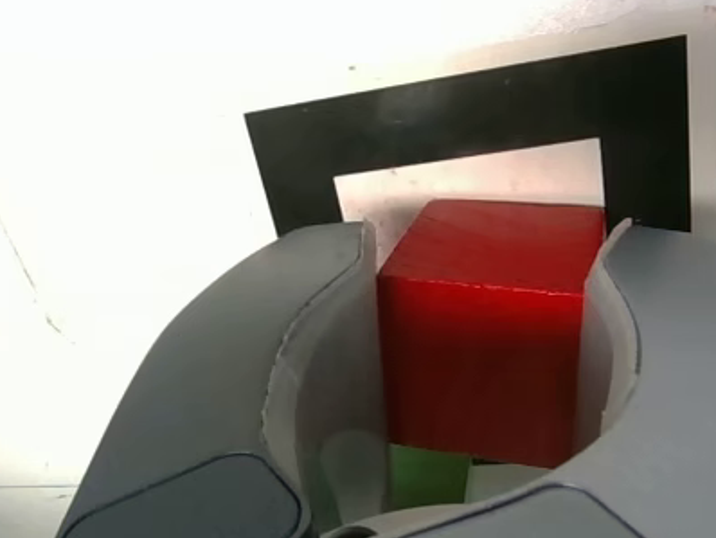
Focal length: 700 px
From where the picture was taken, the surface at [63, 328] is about 208 mm away.
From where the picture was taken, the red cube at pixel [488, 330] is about 121 mm away.
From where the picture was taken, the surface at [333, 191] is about 172 mm away.
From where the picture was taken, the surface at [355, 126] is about 164 mm away.
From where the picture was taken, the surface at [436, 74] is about 155 mm away.
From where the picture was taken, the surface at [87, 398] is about 218 mm away.
